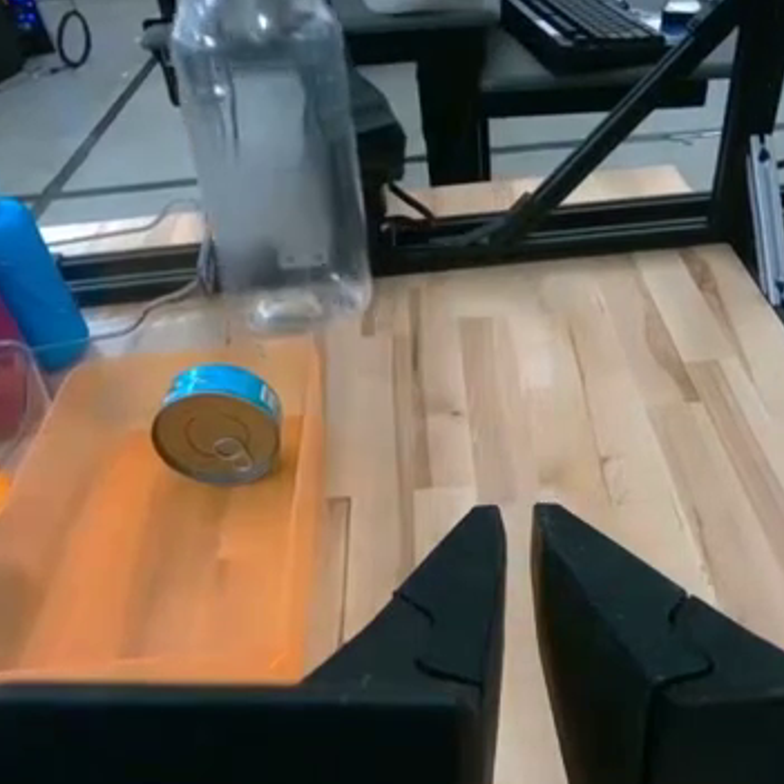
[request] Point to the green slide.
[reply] I can't answer that: there isn't a green slide in the photo.
[request] Check whether the small can measures more than 0.043 m from side to side.
[reply] Yes
